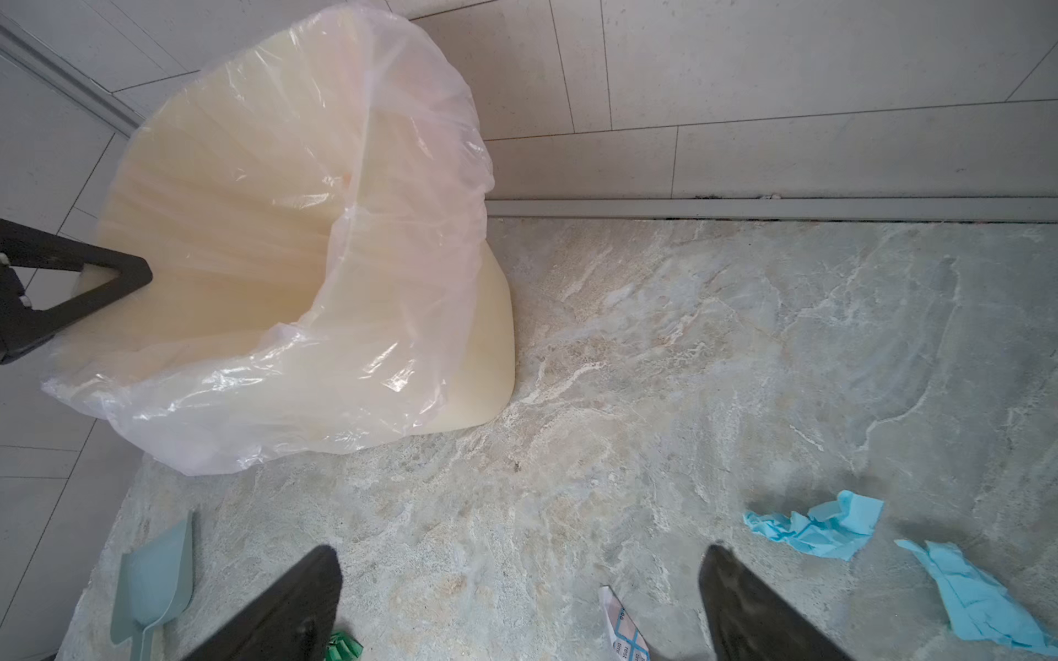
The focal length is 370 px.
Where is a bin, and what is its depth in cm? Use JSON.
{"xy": [229, 229], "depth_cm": 32.9}
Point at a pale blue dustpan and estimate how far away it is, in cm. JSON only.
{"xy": [152, 584], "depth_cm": 49.7}
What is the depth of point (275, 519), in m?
0.459
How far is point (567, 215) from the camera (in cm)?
45.0
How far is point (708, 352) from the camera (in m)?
0.346
